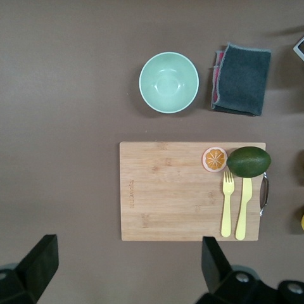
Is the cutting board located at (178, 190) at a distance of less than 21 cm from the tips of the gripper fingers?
Nope
